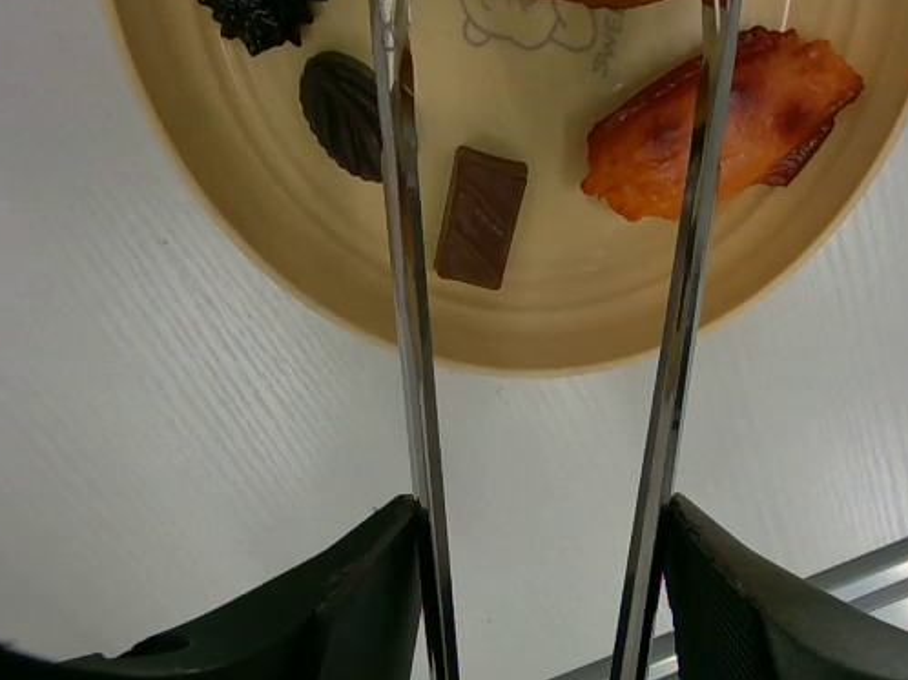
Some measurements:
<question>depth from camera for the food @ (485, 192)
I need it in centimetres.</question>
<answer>The food @ (485, 192) is at a depth of 19.6 cm.</answer>
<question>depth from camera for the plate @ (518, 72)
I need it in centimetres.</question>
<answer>The plate @ (518, 72) is at a depth of 19.3 cm.</answer>
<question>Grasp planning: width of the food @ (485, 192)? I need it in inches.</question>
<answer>The width across the food @ (485, 192) works out to 0.8 in.</answer>
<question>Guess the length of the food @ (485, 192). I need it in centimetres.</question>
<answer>Measured end to end, the food @ (485, 192) is approximately 3.5 cm.</answer>
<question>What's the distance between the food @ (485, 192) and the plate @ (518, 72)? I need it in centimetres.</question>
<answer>Between the food @ (485, 192) and the plate @ (518, 72), the distance is 3.3 cm.</answer>
